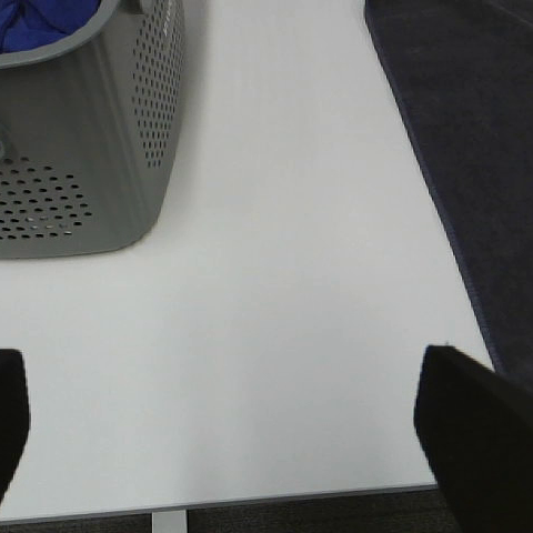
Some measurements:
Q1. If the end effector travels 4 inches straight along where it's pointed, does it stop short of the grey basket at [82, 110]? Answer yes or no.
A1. yes

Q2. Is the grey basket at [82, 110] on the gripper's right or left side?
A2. left

